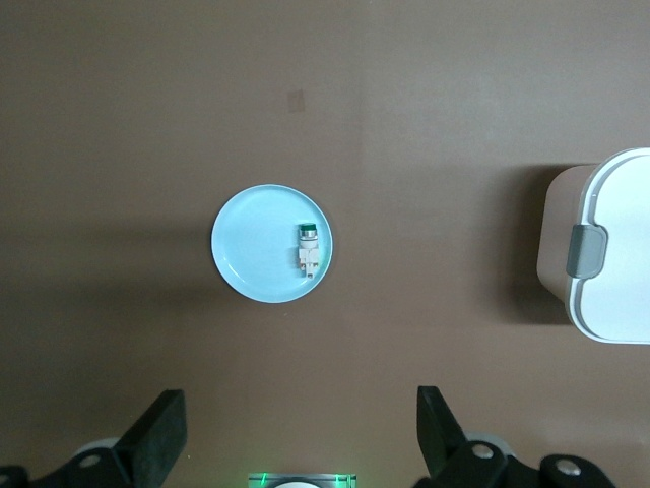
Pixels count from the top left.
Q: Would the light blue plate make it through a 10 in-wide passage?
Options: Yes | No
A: Yes
